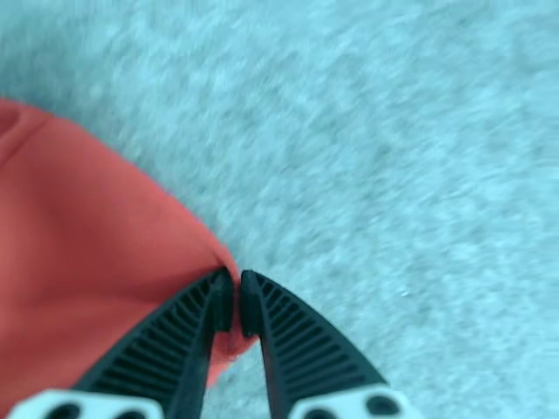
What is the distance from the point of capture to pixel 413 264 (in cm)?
13.6

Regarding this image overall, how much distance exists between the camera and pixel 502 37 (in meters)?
0.126

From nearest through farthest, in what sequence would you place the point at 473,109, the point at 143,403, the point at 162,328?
the point at 143,403
the point at 162,328
the point at 473,109

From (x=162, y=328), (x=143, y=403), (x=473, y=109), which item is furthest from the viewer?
(x=473, y=109)

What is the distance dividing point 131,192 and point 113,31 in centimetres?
5.8

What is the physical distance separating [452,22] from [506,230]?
0.230 ft

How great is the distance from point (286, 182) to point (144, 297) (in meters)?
0.062

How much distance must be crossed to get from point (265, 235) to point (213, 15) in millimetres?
77

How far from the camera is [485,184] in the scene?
0.131 m

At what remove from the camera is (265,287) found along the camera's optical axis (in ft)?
0.384

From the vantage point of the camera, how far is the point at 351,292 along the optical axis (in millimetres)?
139

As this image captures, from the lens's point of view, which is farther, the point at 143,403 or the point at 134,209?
the point at 134,209

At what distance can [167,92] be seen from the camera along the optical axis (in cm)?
14.0

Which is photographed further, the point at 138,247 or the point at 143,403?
the point at 138,247

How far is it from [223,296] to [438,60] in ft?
0.332

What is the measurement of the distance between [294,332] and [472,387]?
3.18 inches

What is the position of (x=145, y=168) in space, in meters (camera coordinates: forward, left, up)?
(0.143, 0.051, 0.015)

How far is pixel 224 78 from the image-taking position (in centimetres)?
13.6

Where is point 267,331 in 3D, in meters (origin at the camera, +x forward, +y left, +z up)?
(0.098, 0.005, -0.030)

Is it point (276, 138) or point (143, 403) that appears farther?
point (276, 138)

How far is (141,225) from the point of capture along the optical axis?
132mm

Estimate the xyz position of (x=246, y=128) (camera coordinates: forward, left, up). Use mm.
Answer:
(137, 14, 28)

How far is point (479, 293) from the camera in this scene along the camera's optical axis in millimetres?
134
